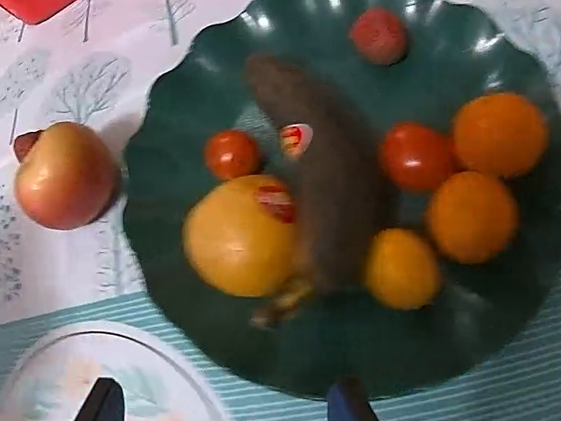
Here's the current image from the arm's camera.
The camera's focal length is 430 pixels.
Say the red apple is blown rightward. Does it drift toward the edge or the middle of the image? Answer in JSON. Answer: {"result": "the middle"}
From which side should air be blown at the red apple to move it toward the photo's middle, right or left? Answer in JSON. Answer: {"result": "left"}
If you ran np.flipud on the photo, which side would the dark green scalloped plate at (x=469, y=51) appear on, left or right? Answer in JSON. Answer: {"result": "right"}
